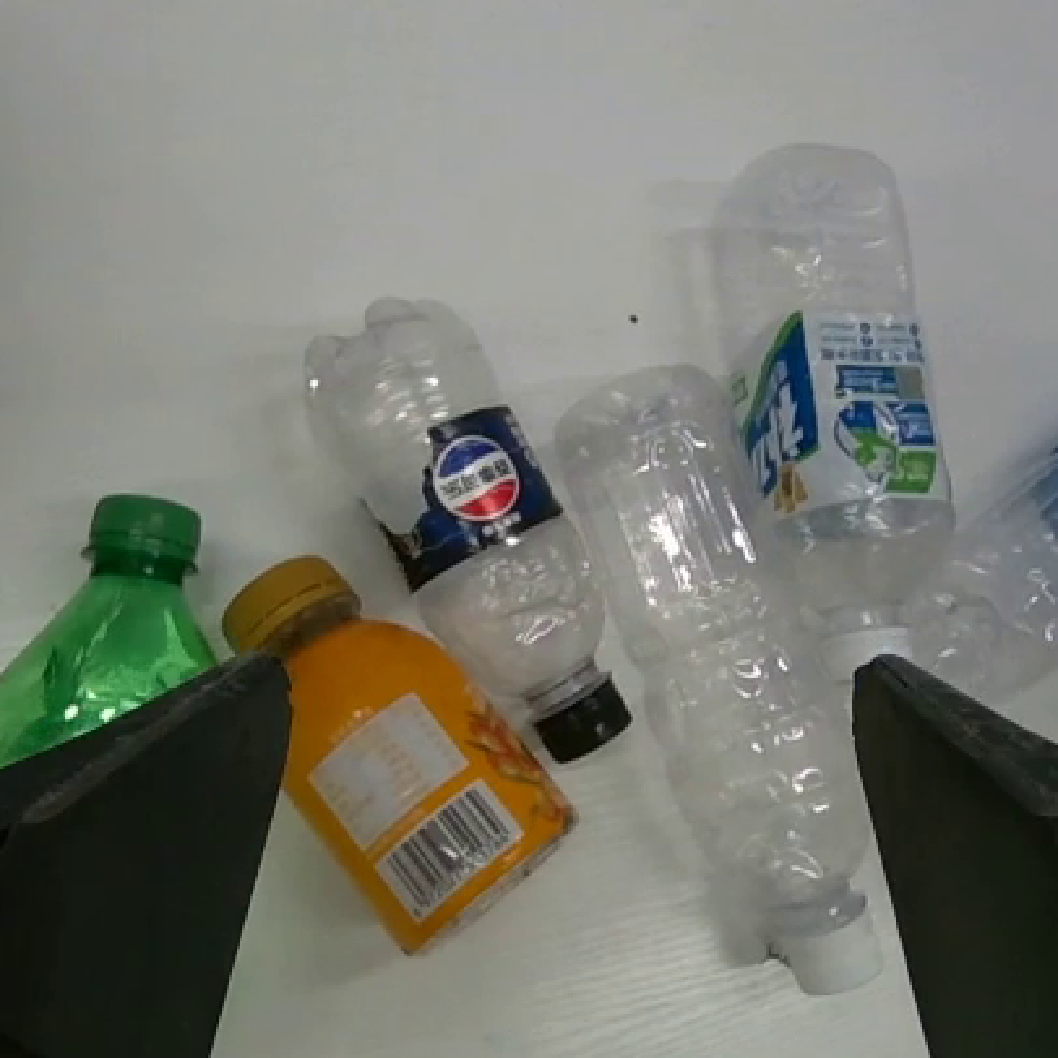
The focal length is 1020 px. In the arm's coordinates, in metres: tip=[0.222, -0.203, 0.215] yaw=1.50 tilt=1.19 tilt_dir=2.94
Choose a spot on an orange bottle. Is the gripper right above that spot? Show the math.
Orange bottle: pixel (397, 788)
Going straight down, the gripper lands at: (431, 760)
Gap right in the picture: about -0.009 m
Gap up in the picture: about -0.007 m
Picture right, in the arm's axes = (cos(yaw), sin(yaw)) = (cos(1.50), sin(1.50)) = (0.071, 0.997)
Picture up, in the arm's axes = (-sin(yaw), cos(yaw)) = (-0.997, 0.071)
Move = gap right * picture right + gap up * picture up = -0.009 * (0.071, 0.997) + (-0.007) * (-0.997, 0.071) = (0.006, -0.009) m
Target = tip + move = (0.222, -0.203) + (0.006, -0.009) = (0.228, -0.212) m
Distance to move = sqrt(0.006^2 + (-0.009)^2) = 0.011 m
Lined up (within 0.02 m)? 0.011 < 0.02, so yes
